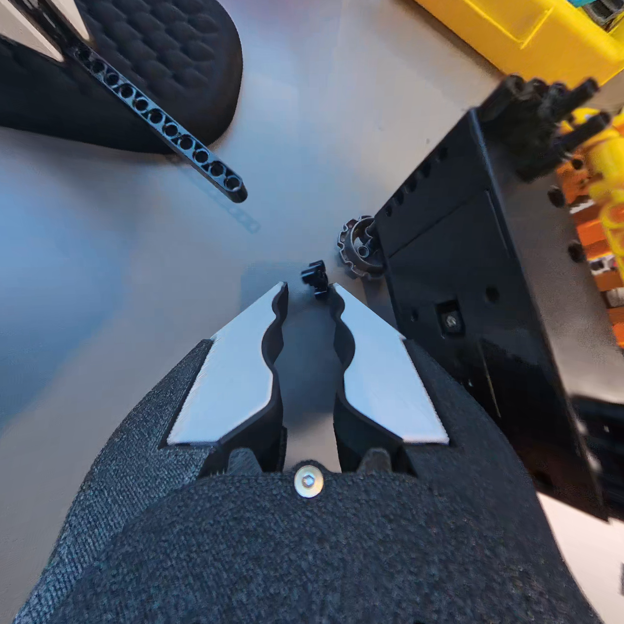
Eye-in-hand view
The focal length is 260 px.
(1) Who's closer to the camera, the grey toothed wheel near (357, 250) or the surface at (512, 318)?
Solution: The surface at (512, 318) is in front.
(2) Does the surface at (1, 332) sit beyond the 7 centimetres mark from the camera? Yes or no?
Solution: Yes.
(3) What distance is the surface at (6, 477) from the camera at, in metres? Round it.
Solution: The depth is 0.12 metres.
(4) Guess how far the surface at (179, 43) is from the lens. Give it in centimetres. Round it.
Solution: It's about 16 centimetres away.
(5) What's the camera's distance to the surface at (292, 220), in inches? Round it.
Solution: Roughly 7 inches from the viewpoint.
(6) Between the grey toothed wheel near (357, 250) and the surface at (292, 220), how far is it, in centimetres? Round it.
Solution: Around 5 centimetres.
